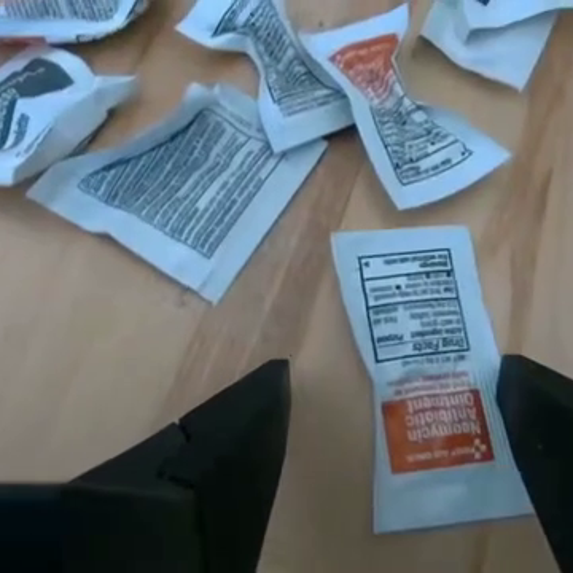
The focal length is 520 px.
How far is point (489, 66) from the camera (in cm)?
13.9
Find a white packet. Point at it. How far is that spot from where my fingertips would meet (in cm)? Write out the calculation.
Where the fingertips would meet: at (396, 374), depth ≈ 10.9 cm
White packet: at (448, 478), depth ≈ 10.5 cm
Ahead = object depth − fingertip depth = 10.5 − 10.9 = -0.4 cm
Right of the fingertips ≈ 1.0 cm
Down from the fingertips ≈ 2.1 cm
Straight-line distance = √(ahead² + right² + down²) = √((-0.4)² + 1.0² + 2.1²) = 2.4 cm
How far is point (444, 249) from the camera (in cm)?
12.3
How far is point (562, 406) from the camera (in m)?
0.080
